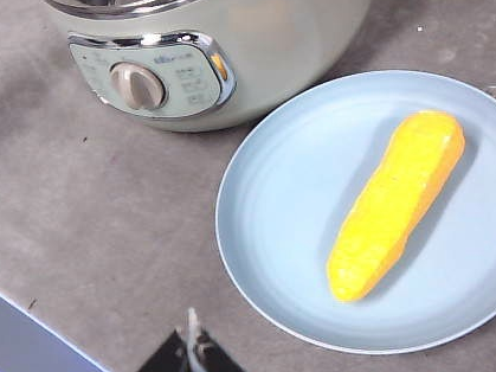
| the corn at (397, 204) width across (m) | 0.037 |
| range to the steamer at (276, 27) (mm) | 339 |
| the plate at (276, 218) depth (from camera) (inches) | 14.7 |
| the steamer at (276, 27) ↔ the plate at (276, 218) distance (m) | 0.125 |
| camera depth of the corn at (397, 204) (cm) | 31.3 |
